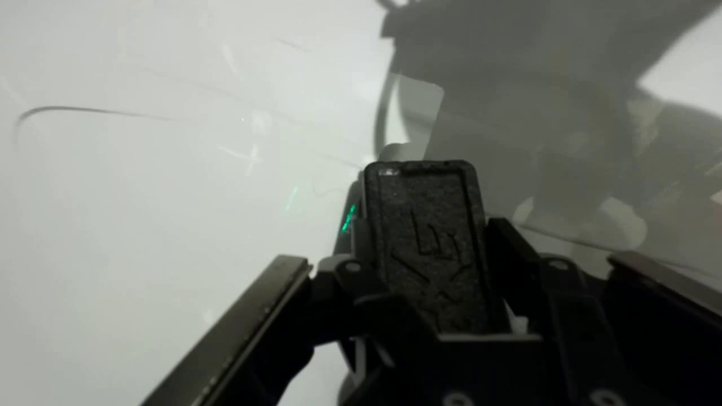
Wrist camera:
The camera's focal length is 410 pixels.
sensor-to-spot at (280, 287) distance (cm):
11.1
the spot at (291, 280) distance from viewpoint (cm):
11.6
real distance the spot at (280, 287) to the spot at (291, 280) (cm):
0.6
